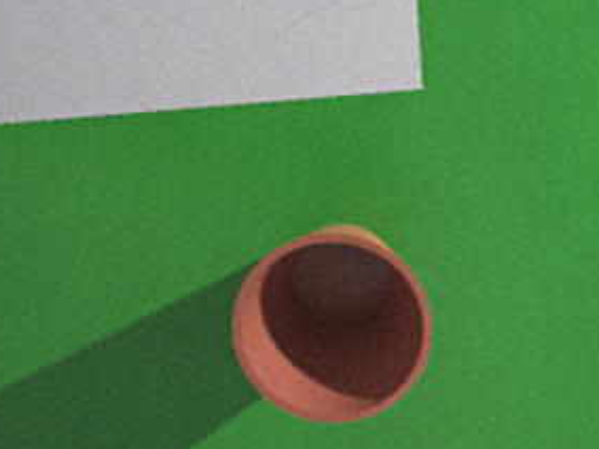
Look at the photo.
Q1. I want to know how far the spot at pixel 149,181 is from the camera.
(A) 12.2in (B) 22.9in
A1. A

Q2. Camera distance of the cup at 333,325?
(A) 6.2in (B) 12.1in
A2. B

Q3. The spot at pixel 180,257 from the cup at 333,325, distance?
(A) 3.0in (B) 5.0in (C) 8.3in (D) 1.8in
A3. A

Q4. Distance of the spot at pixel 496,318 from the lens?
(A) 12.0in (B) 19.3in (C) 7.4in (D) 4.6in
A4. A

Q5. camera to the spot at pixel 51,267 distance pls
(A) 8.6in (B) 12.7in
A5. B

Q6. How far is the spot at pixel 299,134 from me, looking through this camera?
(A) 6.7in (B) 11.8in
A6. B

